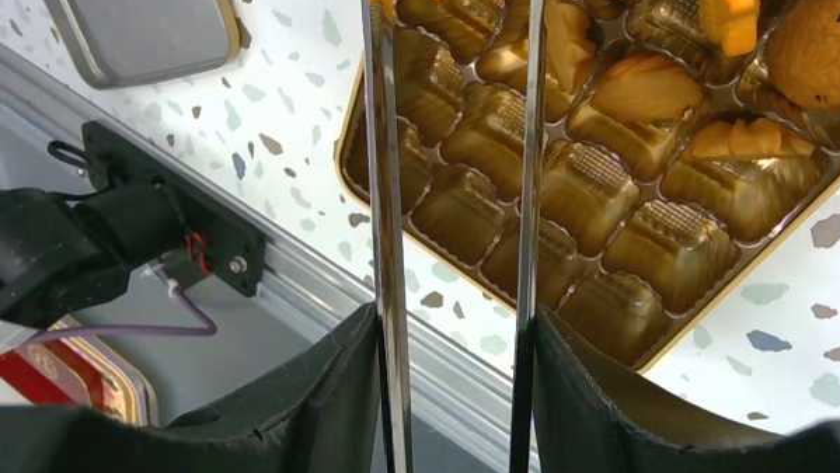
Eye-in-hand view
Sorting the image centre and the round chip cookie by x ascending, which comes first, the centre or the object?
[A] the object [B] the centre
-> B
If horizontal pixel positions are counted from the image's right edge, is the round chip cookie's value larger or smaller than the gripper's?
[A] larger [B] smaller
-> B
